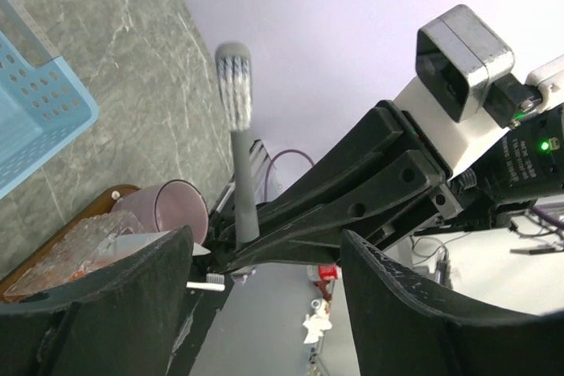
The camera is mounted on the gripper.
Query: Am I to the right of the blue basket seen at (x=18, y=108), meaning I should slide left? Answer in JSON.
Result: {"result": true}
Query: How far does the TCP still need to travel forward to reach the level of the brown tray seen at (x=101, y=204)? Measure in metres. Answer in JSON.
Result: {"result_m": 0.167}
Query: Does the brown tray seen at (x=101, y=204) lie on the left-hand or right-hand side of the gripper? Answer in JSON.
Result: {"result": "left"}
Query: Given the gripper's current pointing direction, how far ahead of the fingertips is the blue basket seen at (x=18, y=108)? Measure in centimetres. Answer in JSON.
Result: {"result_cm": 22.0}
